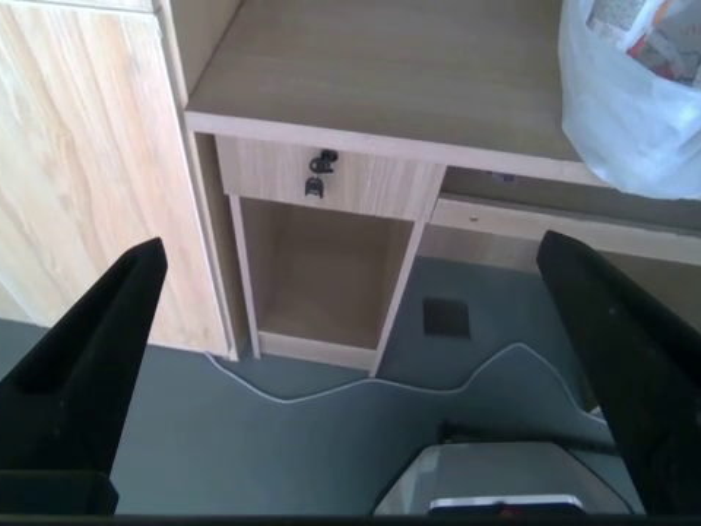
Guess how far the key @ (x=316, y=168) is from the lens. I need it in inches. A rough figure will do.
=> About 23 inches from the camera.
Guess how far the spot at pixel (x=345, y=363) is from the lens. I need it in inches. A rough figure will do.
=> About 44 inches from the camera.
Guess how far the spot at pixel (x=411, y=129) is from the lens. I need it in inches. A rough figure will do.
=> About 23 inches from the camera.
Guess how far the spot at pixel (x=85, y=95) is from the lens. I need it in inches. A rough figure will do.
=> About 22 inches from the camera.
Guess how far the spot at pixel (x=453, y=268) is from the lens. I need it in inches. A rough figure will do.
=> About 53 inches from the camera.
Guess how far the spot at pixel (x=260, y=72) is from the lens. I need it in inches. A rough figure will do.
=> About 24 inches from the camera.
